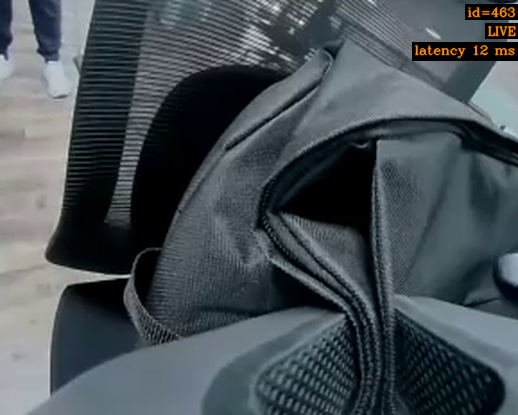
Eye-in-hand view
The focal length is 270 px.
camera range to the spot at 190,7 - 203 mm
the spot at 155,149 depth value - 252 mm
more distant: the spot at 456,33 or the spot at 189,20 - the spot at 456,33
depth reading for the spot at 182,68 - 229 mm
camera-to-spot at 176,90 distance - 231 mm
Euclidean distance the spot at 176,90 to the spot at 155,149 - 55 mm
